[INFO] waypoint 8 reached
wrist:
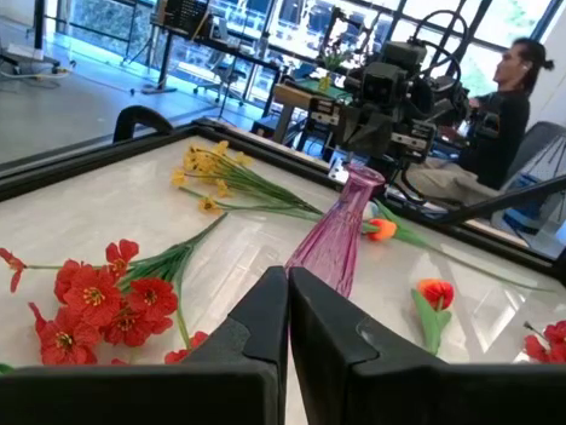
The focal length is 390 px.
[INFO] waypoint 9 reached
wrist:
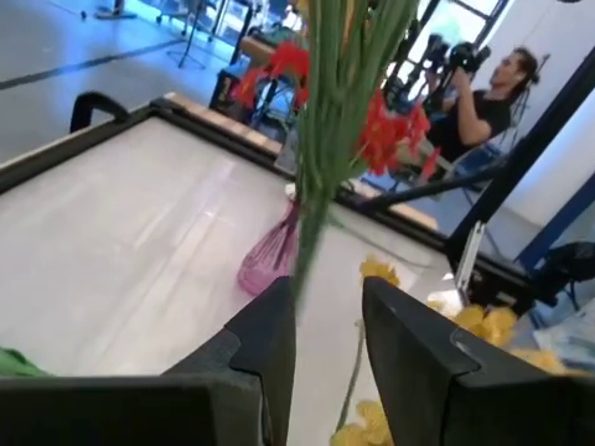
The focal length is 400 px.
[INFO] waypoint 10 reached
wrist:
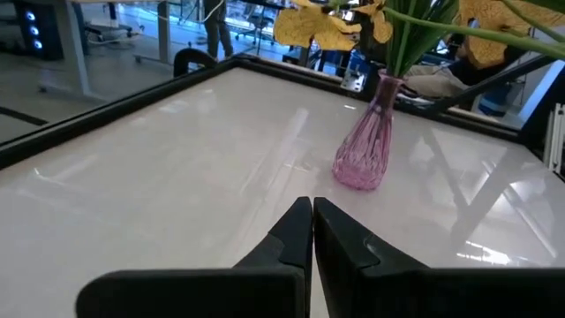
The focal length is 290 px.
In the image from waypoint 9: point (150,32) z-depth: 389 centimeters
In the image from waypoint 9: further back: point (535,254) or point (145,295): point (535,254)
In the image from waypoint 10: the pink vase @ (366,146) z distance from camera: 36 centimeters
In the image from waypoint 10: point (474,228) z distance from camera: 36 centimeters
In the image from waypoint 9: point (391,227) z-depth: 92 centimeters
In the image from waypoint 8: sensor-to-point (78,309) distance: 23 centimeters
